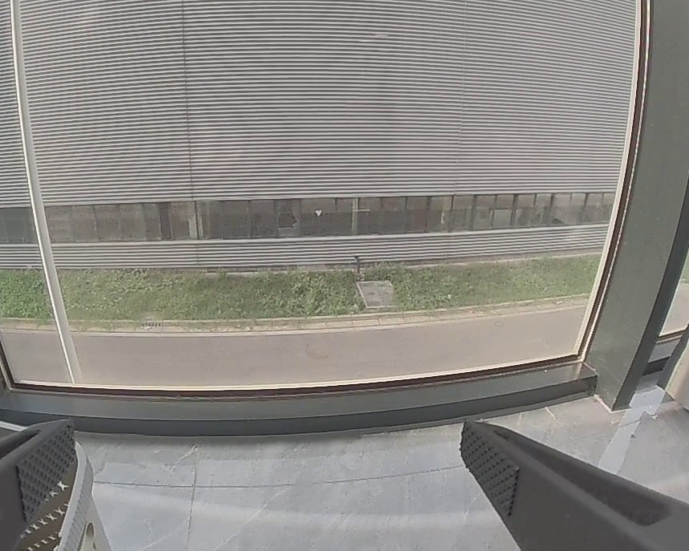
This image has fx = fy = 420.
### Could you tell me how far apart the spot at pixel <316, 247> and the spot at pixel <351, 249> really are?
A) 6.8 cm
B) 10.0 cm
A

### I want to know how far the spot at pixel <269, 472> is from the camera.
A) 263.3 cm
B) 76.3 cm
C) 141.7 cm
B

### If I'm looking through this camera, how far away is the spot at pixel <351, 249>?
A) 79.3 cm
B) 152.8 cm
A

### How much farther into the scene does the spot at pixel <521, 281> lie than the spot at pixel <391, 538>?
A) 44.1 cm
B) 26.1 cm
B

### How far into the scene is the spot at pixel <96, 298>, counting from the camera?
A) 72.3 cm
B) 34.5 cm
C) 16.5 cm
A

